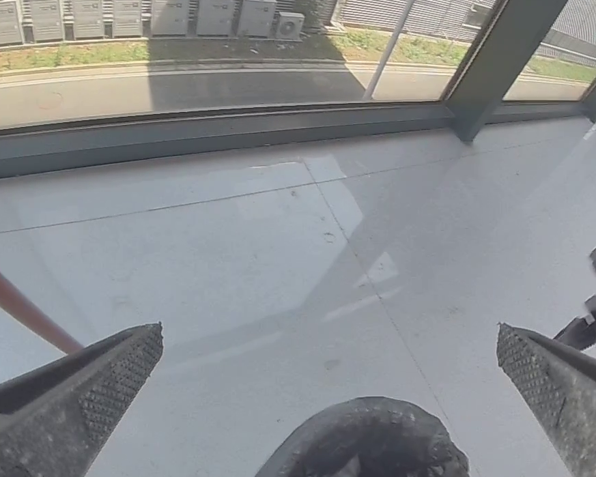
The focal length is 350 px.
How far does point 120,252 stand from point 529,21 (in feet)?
4.053

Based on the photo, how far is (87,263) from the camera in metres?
0.622

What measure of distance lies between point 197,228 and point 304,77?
1.543 feet

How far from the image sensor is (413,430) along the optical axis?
383 millimetres

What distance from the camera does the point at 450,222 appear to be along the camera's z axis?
93.0 centimetres

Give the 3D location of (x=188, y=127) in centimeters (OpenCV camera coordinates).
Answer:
(-26.2, -25.3, 78.8)

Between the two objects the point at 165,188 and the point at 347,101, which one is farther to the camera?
the point at 347,101

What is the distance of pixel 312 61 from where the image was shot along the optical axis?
0.811 metres

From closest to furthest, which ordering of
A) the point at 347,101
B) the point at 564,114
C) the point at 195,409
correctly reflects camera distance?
1. the point at 195,409
2. the point at 347,101
3. the point at 564,114

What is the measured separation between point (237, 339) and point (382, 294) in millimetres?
316

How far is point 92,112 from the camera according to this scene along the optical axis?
694 mm

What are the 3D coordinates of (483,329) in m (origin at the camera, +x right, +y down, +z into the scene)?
(0.420, 0.224, 0.769)

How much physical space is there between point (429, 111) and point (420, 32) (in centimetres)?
32.1

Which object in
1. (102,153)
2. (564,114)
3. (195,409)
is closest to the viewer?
(195,409)

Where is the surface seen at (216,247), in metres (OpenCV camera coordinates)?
(-0.164, 0.021, 0.717)

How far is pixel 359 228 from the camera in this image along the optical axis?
33.00 inches

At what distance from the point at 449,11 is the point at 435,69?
0.215 metres

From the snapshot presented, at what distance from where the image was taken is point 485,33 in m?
0.931

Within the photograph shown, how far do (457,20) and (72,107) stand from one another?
106.4 centimetres

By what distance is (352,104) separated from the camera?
100.2cm

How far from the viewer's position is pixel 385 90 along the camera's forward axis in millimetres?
1008

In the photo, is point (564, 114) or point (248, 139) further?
point (564, 114)

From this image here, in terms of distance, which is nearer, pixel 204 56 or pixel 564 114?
pixel 204 56
